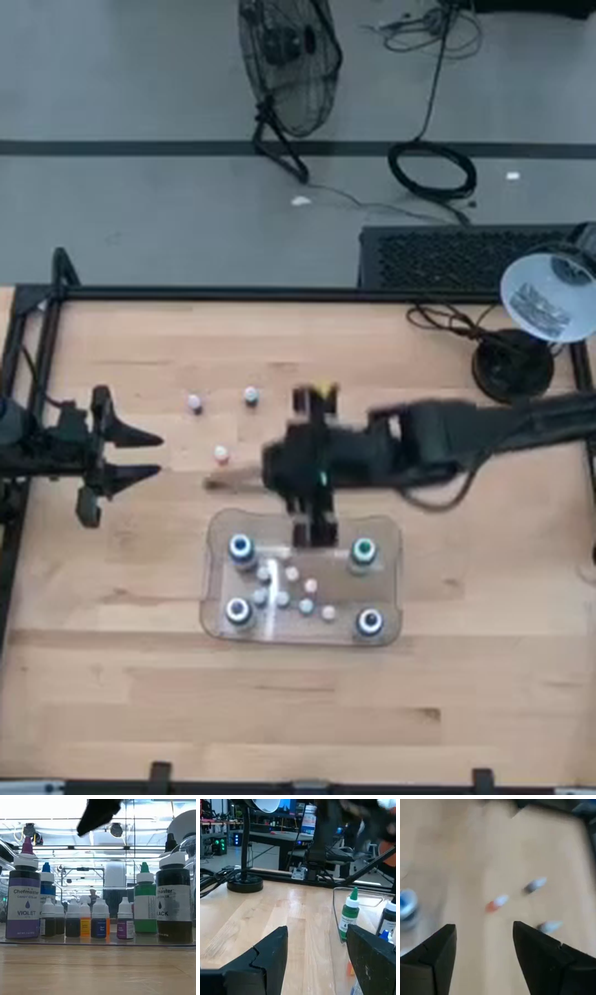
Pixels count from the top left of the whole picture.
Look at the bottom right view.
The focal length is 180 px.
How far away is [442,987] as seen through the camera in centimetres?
6.8

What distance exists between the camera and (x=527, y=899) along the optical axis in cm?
36.6

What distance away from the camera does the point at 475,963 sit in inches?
10.91

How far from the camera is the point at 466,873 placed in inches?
12.99

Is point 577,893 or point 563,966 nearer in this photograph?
point 563,966

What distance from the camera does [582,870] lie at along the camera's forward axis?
0.459 meters

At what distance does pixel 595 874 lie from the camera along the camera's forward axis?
0.471 m

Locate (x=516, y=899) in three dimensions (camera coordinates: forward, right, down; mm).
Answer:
(355, 35, 6)

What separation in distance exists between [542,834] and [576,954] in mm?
422

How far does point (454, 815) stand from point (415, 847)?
0.378ft

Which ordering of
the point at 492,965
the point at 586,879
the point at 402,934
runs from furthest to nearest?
the point at 586,879 > the point at 492,965 > the point at 402,934

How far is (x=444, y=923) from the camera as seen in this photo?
282 mm

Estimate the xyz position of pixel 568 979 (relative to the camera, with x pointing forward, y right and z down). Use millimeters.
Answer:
(62, 23, 27)

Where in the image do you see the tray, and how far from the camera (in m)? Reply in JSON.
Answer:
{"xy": [429, 896], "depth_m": 0.287}

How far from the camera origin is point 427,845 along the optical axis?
31.7cm

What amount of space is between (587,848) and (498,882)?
0.939ft

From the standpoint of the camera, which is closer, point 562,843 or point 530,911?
point 530,911

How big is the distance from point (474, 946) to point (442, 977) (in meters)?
0.225
